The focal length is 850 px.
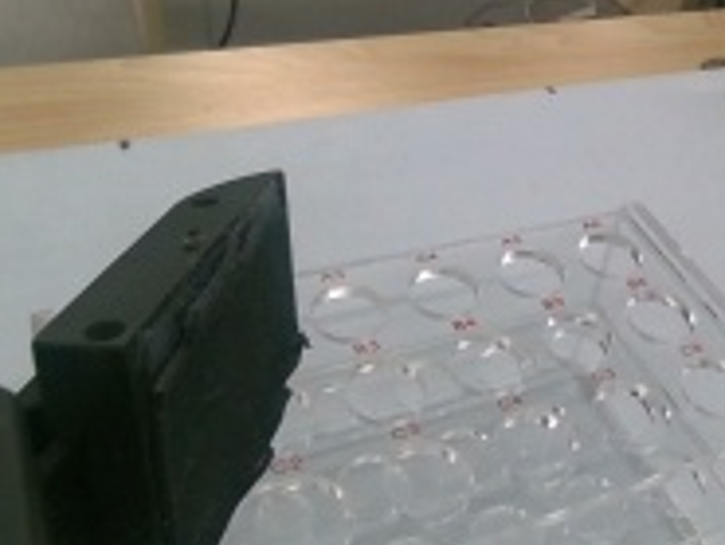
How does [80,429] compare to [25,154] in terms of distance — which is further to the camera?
[25,154]

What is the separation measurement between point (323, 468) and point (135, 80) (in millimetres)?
313

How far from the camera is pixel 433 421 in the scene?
18.0 centimetres

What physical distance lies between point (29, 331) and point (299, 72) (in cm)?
21.7

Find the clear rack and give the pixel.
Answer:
(511, 417)

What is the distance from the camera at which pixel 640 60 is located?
0.487m

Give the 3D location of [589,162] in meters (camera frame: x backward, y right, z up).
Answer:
(-0.372, 0.102, 0.049)

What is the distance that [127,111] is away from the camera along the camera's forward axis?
0.414m

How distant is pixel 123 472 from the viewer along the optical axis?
7.1 cm

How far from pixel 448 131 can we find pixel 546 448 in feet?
0.753

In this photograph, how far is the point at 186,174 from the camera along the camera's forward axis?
0.350 metres

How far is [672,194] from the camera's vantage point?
1.171 ft

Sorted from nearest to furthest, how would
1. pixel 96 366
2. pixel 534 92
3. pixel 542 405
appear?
pixel 96 366 → pixel 542 405 → pixel 534 92

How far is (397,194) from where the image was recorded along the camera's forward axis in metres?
0.347

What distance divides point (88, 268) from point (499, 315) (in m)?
0.162

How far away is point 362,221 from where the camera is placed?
1.095ft

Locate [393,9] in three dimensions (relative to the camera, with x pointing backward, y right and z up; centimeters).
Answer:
(-198.5, 7.6, 61.8)

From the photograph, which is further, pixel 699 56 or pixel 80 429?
pixel 699 56
